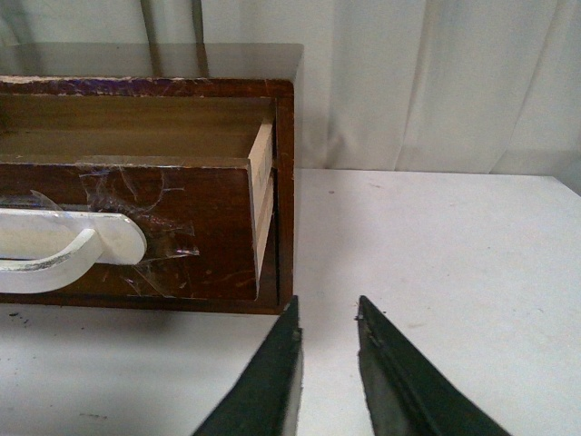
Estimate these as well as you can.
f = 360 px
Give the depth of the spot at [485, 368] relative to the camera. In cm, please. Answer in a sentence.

The estimated depth of the spot at [485, 368] from the camera is 30.7 cm.

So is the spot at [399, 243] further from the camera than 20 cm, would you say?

yep

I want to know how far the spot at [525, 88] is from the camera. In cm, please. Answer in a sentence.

The distance between the lens and the spot at [525, 88] is 55.8 cm.

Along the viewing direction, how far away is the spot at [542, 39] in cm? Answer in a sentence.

Measured from the camera, the spot at [542, 39] is 51.8 cm away.

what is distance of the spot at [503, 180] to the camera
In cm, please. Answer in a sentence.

The depth of the spot at [503, 180] is 62.0 cm.

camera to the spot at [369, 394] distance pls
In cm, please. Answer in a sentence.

Relative to the camera, the spot at [369, 394] sits at a depth of 9.0 cm.

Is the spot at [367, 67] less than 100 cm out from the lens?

yep

